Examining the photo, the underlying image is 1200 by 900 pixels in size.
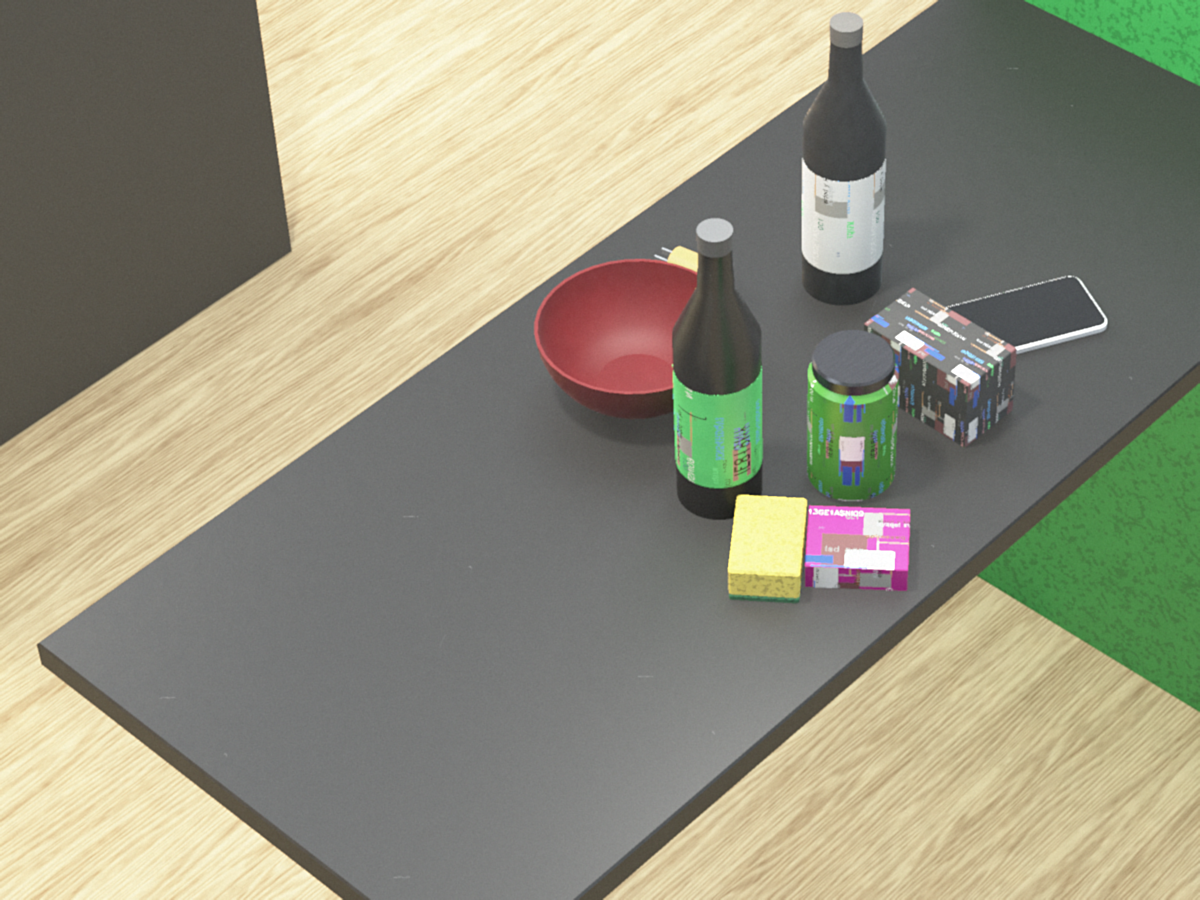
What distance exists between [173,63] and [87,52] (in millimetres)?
155

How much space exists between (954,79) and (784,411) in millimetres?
520

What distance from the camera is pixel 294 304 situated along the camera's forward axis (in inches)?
171.21

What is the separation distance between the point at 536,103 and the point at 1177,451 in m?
1.44

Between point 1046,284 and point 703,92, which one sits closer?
point 1046,284

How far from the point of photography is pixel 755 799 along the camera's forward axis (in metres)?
3.69

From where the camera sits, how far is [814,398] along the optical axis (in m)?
2.72

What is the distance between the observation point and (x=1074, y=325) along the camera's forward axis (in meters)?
2.93

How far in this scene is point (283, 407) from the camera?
13.783ft

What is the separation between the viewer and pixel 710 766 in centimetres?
258.0

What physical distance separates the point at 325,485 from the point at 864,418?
49.0 centimetres

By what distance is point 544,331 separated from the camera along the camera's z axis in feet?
9.47

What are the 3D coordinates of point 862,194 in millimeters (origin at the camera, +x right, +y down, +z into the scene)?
(239, -233, 2887)

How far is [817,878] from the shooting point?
3.60 m

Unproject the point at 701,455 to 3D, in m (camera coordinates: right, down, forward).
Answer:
(0.088, 0.005, 2.730)

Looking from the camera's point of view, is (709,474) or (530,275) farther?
(530,275)

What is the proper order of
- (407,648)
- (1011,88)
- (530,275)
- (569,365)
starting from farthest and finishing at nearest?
(530,275) → (1011,88) → (569,365) → (407,648)
